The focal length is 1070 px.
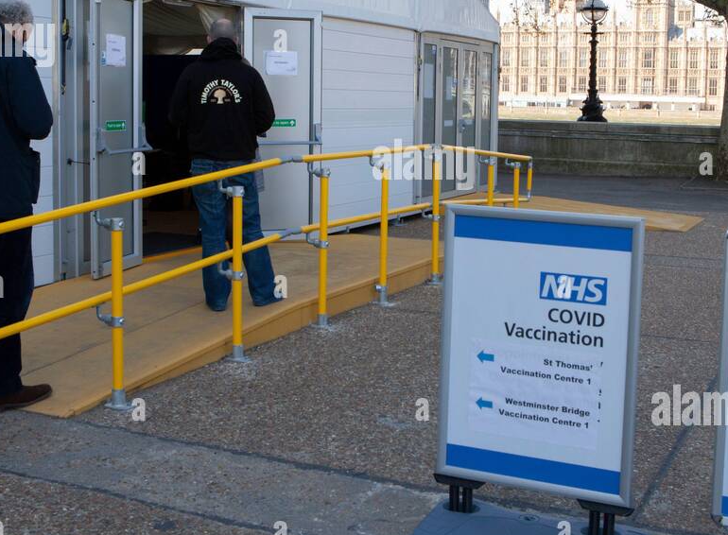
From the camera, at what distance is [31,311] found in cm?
715

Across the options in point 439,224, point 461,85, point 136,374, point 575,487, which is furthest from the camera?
point 461,85

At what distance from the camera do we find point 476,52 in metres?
15.7

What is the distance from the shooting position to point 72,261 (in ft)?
27.1

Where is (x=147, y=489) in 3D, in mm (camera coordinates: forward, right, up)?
(4688, -918, -942)

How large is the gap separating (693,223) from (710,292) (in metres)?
5.09

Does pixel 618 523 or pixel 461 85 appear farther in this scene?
pixel 461 85

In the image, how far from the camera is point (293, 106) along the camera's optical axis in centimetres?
1053

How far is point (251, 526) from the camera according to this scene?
4.32 metres

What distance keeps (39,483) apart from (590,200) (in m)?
14.2

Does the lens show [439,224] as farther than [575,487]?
Yes

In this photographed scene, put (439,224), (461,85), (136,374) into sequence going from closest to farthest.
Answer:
1. (136,374)
2. (439,224)
3. (461,85)

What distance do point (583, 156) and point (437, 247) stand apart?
15.2 m

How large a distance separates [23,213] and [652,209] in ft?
41.6

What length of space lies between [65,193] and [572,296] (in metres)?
5.22

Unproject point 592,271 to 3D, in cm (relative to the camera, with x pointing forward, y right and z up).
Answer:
(389, 84, -2)

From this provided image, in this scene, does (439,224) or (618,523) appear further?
(439,224)

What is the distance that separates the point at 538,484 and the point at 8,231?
269 cm

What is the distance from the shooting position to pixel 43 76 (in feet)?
25.7

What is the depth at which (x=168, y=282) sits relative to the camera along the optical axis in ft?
28.3

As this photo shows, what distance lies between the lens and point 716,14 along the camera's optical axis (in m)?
26.3

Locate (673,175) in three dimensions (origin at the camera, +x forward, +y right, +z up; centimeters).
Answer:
(2308, 679, 202)

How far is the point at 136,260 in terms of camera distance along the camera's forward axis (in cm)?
887
